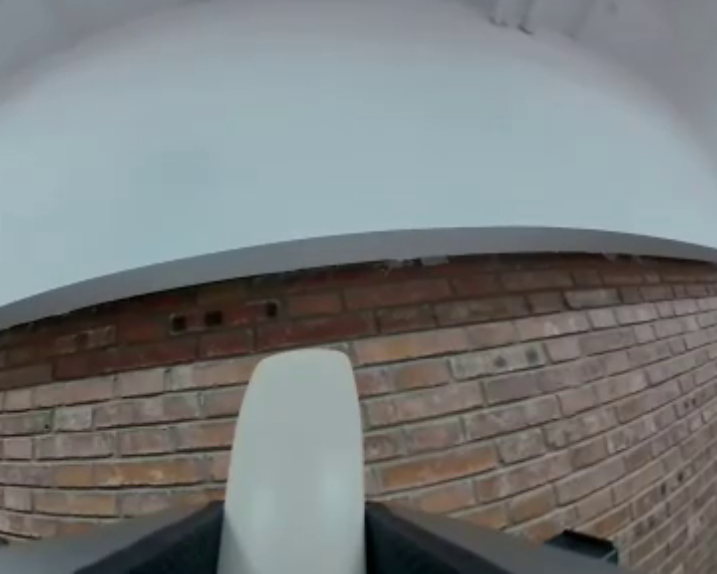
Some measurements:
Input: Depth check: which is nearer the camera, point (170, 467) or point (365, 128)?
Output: point (170, 467)
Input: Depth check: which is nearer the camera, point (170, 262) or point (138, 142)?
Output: point (170, 262)
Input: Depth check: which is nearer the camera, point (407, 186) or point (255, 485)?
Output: point (255, 485)
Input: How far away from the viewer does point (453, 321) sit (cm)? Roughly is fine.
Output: 64
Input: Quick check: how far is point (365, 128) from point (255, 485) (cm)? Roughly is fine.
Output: 74
